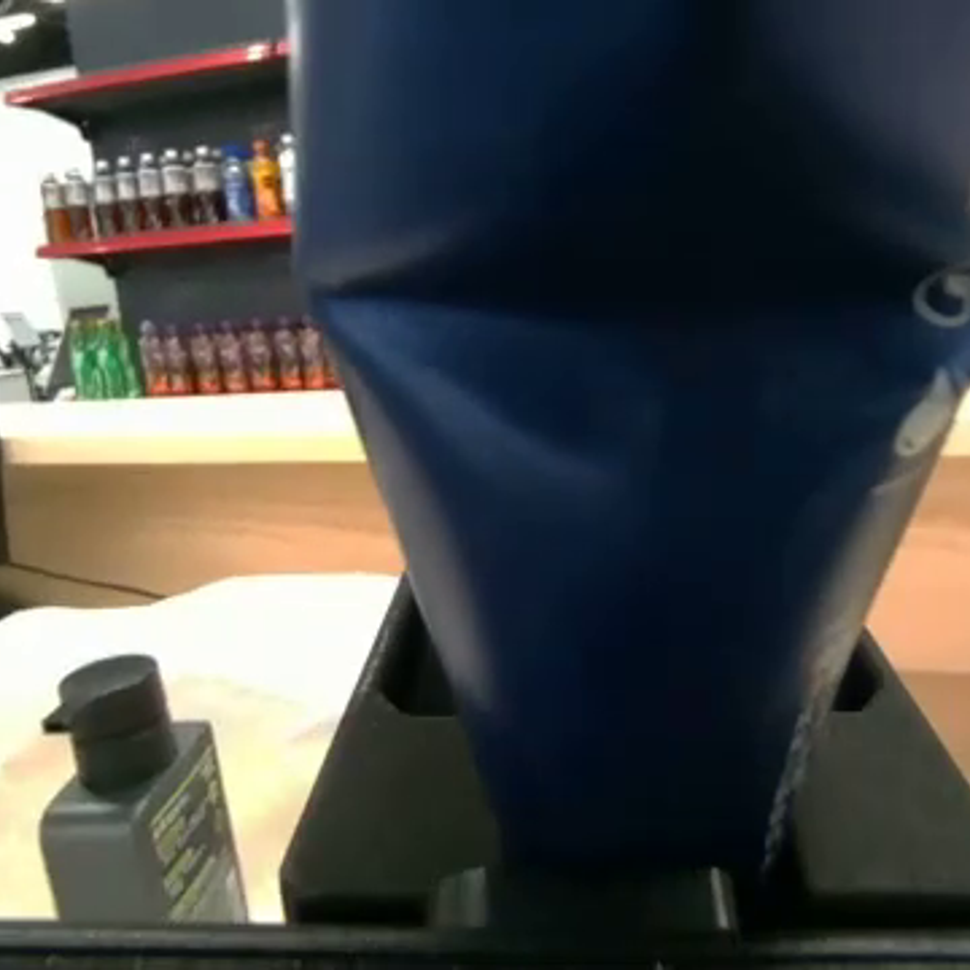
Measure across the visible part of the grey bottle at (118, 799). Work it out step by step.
Actual size ~ 5.8 cm
Endpoints: (44, 812), (222, 781)
Apparent size = sqrt((222 - 44)**2 + (812 - 781)**2) = 181 px
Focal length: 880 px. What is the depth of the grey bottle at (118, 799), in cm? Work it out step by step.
Distance = focal length * actual size / apparent size = 880 * 5.8 / 181 = 28.2 cm
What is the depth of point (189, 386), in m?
2.09
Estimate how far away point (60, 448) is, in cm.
52.5
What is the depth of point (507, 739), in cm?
6.1
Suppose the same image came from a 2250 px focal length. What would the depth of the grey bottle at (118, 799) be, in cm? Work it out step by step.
Distance = focal length * actual size / apparent size = 2250 * 5.8 / 181 = 72.1 cm
